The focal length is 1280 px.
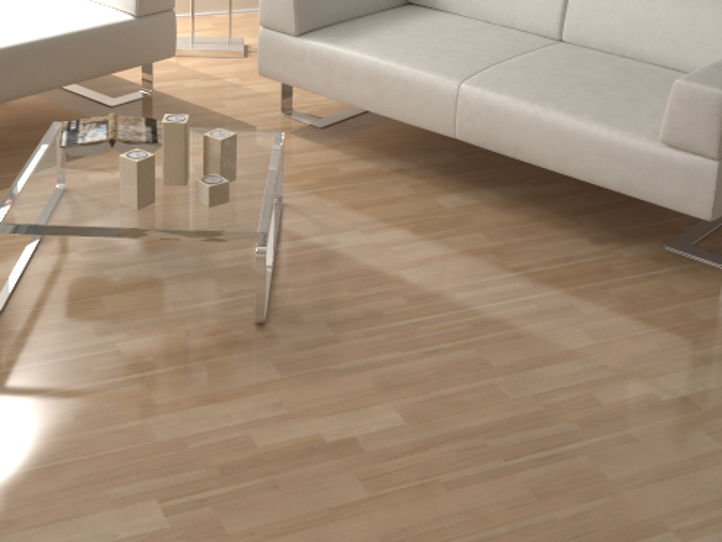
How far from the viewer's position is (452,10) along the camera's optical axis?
464 centimetres

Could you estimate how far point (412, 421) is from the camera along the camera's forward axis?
2985 millimetres

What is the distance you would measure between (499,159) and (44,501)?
2.24 m

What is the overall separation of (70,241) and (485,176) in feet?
4.58

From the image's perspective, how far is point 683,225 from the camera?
4.01 m

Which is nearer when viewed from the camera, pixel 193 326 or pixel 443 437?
pixel 443 437

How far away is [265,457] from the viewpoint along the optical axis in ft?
9.31

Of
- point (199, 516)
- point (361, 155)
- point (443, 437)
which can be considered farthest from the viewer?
point (361, 155)

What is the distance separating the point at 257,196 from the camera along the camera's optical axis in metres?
3.45

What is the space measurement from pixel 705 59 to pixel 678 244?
0.65 metres

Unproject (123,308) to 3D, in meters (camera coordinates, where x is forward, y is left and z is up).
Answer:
(3.39, 0.62, -0.09)

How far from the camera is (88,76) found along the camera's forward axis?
14.5ft

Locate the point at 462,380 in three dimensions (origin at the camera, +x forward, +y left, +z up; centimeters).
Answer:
(315, -24, -26)

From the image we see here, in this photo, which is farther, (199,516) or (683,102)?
(683,102)

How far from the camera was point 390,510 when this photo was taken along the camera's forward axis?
270 centimetres

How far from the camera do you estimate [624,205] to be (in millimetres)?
4127

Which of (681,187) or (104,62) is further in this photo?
(104,62)

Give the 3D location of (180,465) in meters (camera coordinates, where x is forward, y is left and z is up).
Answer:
(2.80, 0.38, -0.40)

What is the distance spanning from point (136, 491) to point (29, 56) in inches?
77.5

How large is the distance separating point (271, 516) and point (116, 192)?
1.14 m

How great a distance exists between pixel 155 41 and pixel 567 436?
7.75 ft

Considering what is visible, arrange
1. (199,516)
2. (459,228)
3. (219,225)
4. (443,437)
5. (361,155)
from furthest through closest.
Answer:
(361,155) > (459,228) > (219,225) > (443,437) > (199,516)

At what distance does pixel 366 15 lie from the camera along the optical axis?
15.2ft
